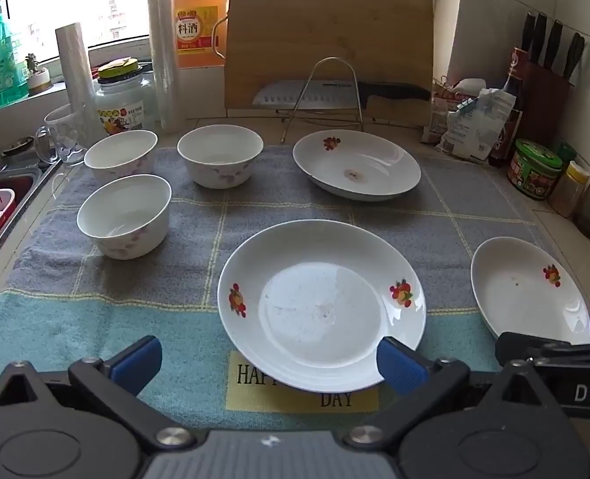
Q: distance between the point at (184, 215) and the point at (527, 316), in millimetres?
422

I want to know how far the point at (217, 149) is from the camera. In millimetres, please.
442

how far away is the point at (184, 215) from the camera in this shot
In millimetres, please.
379

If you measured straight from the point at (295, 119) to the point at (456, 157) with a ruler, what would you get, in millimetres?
316

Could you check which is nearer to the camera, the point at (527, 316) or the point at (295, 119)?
point at (527, 316)

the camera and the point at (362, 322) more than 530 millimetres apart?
nope

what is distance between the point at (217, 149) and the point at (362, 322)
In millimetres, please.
306

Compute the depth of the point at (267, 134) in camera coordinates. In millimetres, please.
552

